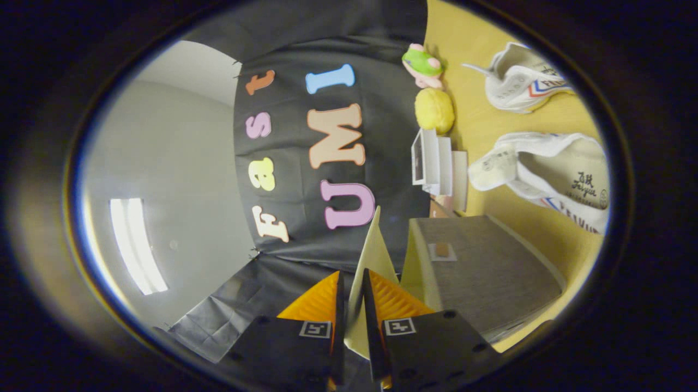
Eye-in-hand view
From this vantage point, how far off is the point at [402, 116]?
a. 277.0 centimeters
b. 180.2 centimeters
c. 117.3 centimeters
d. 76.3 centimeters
d. 76.3 centimeters
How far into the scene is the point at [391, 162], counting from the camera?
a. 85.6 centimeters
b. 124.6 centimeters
a. 85.6 centimeters
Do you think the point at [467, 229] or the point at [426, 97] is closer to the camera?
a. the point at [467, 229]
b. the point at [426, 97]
a. the point at [467, 229]
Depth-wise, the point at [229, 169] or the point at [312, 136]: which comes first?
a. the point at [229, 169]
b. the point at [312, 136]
b. the point at [312, 136]
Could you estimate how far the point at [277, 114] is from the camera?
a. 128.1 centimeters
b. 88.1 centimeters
b. 88.1 centimeters
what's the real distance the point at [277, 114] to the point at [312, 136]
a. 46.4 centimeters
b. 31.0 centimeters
b. 31.0 centimeters
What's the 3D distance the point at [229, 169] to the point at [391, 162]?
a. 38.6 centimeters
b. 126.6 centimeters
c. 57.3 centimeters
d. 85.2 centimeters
b. 126.6 centimeters
